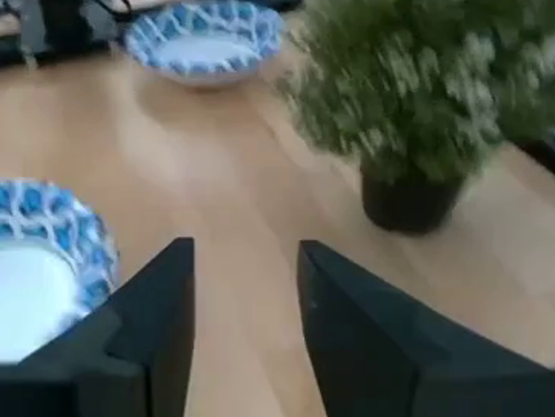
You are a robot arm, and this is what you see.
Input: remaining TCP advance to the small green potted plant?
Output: 5.9 inches
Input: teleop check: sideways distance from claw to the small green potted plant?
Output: 4.4 inches right
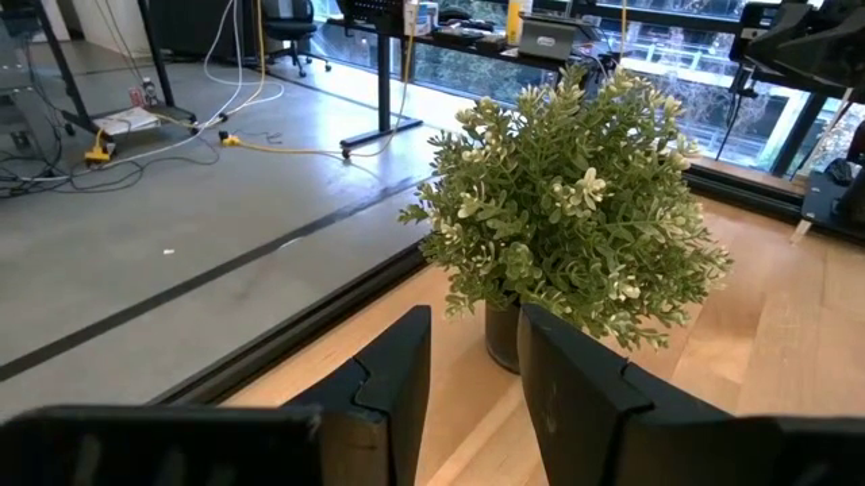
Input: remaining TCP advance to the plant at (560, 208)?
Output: 5.0 inches
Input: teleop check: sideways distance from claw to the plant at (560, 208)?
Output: 2.1 inches right
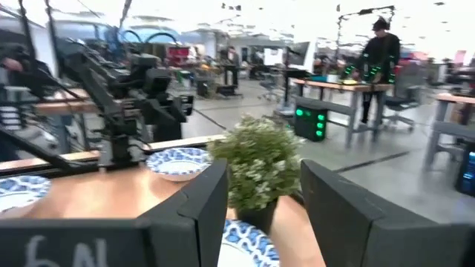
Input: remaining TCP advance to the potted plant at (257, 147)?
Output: 9.6 inches
